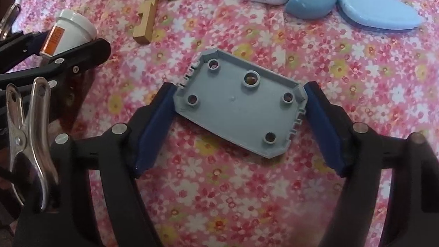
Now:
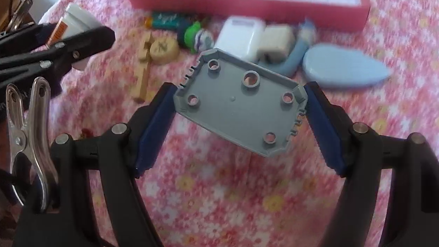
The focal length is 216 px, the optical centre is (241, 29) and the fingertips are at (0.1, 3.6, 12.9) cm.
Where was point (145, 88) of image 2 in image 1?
[152, 27]
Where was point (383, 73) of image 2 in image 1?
[417, 20]
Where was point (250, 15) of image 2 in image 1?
out of view
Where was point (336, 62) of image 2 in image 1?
[373, 3]
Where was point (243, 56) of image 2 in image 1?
out of view
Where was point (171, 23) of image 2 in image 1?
out of view
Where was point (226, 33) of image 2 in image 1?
out of view
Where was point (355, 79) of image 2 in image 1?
[392, 23]
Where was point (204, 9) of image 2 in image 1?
out of view
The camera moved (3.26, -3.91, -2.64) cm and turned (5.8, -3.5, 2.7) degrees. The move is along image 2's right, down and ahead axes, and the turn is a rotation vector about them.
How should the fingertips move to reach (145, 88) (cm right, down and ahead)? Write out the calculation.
Same point in image 1: (152, 27)
Lens distortion: too large to triangulate
Depth: about 18.5 cm
Right of the camera: about -9.1 cm
Down from the camera: about 5.6 cm
From the fingertips = (right, down, depth) - fingertips = (-9.1, 5.6, 18.5) - (0.1, 3.6, 12.9) = (-9.2, 2.0, 5.6) cm
Would the fingertips close on that exact spot? no
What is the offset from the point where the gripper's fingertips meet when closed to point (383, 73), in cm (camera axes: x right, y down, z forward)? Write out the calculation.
Same point in image 1: (417, 20)
Lens distortion: too large to triangulate
Depth: about 15.3 cm
Right of the camera: about 12.2 cm
Down from the camera: about 3.7 cm
From the fingertips = (right, down, depth) - fingertips = (12.2, 3.7, 15.3) - (0.1, 3.6, 12.9) = (12.1, 0.1, 2.4) cm
Would the fingertips close on that exact spot? no
